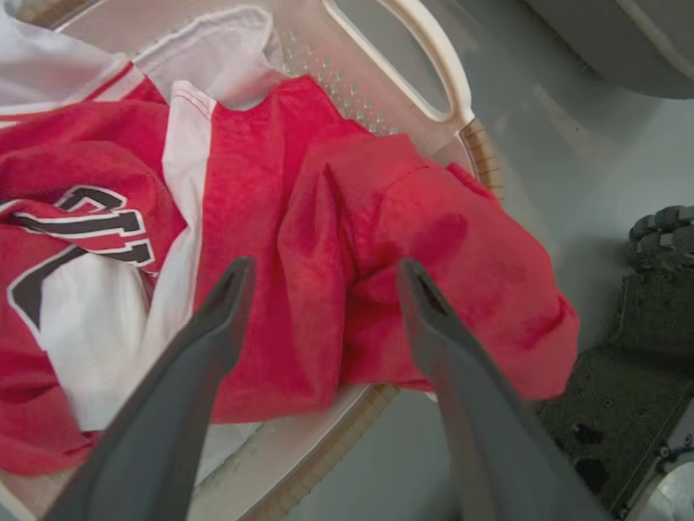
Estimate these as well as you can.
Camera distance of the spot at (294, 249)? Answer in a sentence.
The range from the camera to the spot at (294, 249) is 16.2 centimeters.
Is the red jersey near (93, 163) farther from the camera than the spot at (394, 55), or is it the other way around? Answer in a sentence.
Depth comparison of the red jersey near (93, 163) and the spot at (394, 55): the farther is the spot at (394, 55).
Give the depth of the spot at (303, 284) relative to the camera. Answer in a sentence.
The distance between the lens and the spot at (303, 284) is 15.7 centimeters.
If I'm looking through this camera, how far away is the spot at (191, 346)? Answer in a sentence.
From where the picture was taken, the spot at (191, 346) is about 7.2 centimeters away.
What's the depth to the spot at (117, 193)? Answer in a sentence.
The estimated depth of the spot at (117, 193) from the camera is 15.6 centimeters.
